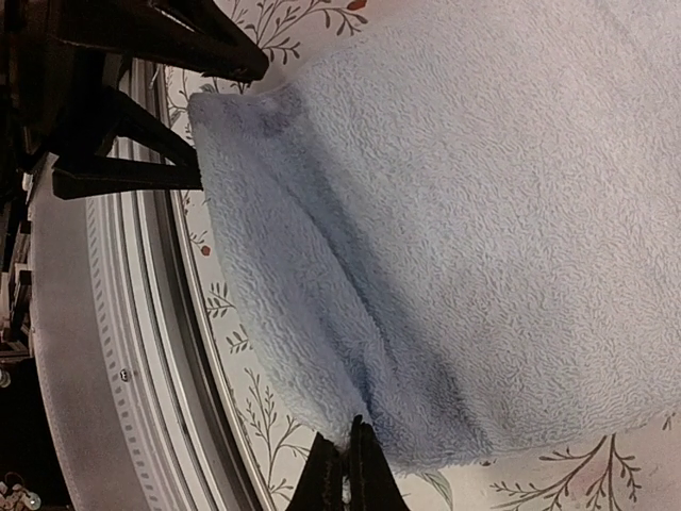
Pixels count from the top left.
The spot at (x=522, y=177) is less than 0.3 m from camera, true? Yes.
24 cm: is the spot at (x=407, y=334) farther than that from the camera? No.
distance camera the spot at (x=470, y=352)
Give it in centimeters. 11.0
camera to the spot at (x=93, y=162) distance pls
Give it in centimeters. 13.7
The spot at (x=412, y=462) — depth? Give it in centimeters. 11.1
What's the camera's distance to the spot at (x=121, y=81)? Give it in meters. 0.314
